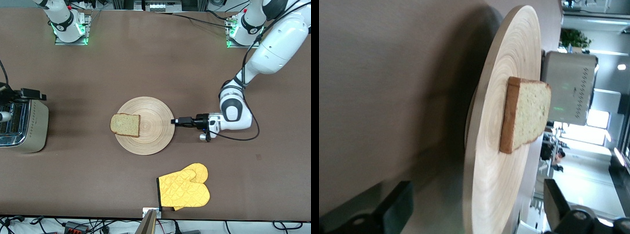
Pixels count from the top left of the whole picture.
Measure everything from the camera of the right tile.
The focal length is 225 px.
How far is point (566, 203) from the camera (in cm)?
11.7
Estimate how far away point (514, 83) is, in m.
0.27
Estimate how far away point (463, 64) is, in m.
0.21
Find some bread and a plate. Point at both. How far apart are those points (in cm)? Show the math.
Bread: at (527, 114), depth ≈ 30.7 cm
Plate: at (495, 149), depth ≈ 28.2 cm
Gap in the image plane ≈ 6.0 cm
Depth gap = 30.7 - 28.2 = 2.5 cm
Distance = √(gap in the image plane² + depth gap²) = √(6.0² + 2.5²) = 6.5 cm
